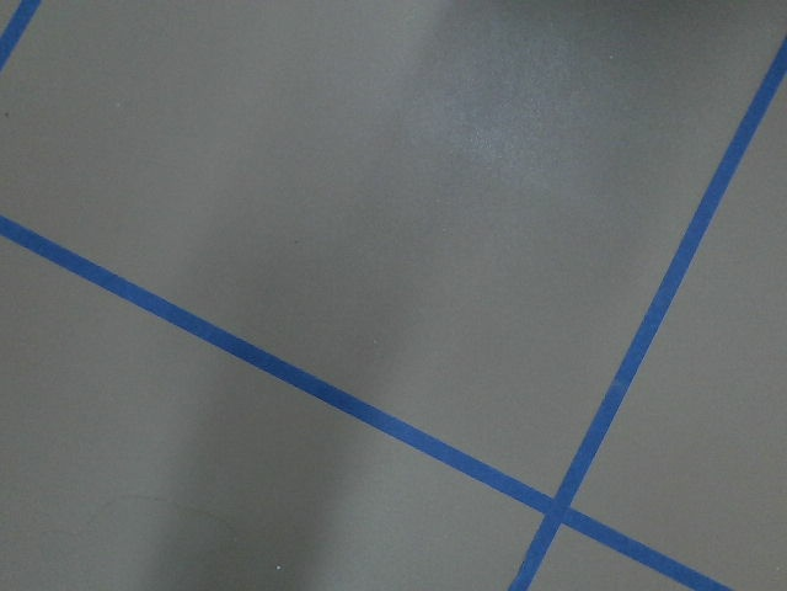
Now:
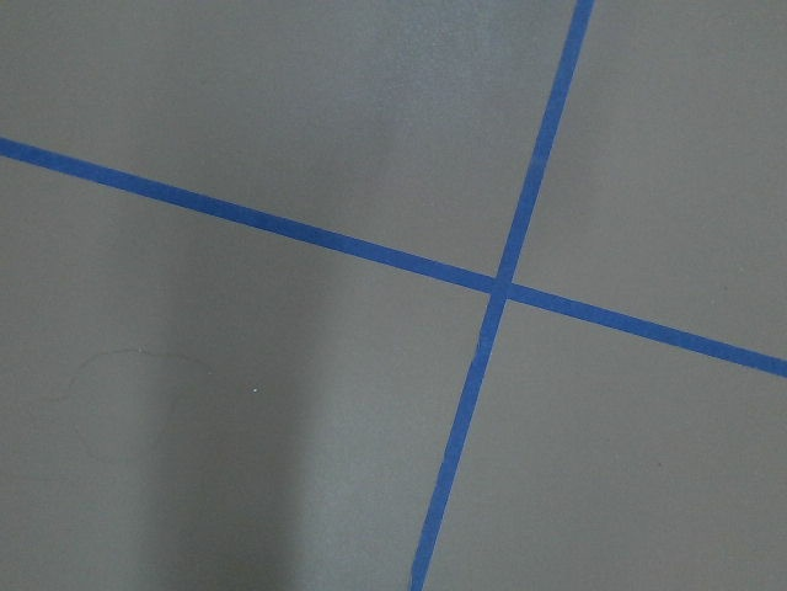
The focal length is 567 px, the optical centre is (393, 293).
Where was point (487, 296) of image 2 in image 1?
[540, 515]
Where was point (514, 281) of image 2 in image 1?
[573, 506]
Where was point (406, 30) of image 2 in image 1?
[508, 229]
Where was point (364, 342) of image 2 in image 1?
[403, 540]
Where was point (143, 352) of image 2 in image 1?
[172, 504]
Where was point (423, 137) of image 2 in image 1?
[505, 339]
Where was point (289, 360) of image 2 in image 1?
[321, 543]
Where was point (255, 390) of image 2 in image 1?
[278, 568]
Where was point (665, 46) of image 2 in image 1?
[770, 293]
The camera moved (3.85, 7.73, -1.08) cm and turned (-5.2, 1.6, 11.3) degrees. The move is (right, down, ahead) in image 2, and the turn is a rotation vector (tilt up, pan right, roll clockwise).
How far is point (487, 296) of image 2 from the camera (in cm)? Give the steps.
Same point in image 1: (540, 515)
Lens distortion: small
Without the rotation = (540, 515) rotated by (5.2, -1.6, -11.3) degrees = (554, 426)
Parallax in y = 426 − 296 = 130 px
Pixels from centre = 426 − 293 = 133 px
Depth = (focal length × move down − pixels from centre × move ahead) / parallax = (567 × 7.73 − 133 × (-1.08)) / 130 = (4382.91 − (-143.64)) / 130 = 4526.55 / 130 = 34.8 cm
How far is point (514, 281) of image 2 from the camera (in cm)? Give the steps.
Same point in image 1: (573, 506)
Lens distortion: small
Without the rotation = (573, 506) rotated by (5.2, -1.6, -11.3) degrees = (583, 412)
Parallax in y = 412 − 281 = 131 px
Pixels from centre = 412 − 293 = 119 px
Depth = (focal length × move down − pixels from centre × move ahead) / parallax = (567 × 7.73 − 119 × (-1.08)) / 131 = (4382.91 − (-128.52)) / 131 = 4511.43 / 131 = 34.4 cm
